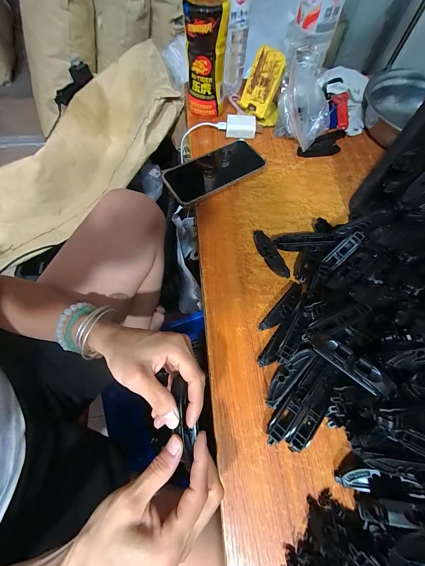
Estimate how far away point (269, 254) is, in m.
0.322
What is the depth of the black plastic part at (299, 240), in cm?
32.1
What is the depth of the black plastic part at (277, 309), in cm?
29.9
